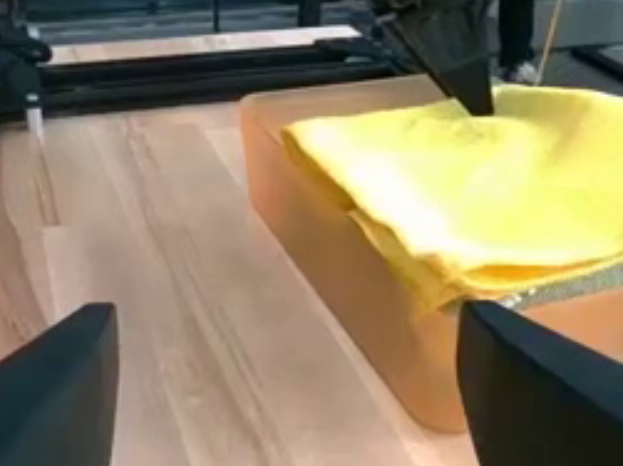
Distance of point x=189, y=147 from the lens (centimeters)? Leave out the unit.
58.2
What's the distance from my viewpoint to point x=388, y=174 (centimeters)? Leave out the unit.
36.6
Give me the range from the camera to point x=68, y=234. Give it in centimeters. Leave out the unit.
46.8
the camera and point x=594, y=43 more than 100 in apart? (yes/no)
yes
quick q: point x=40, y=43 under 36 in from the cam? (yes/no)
yes
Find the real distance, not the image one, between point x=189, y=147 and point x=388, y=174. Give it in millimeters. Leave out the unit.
251
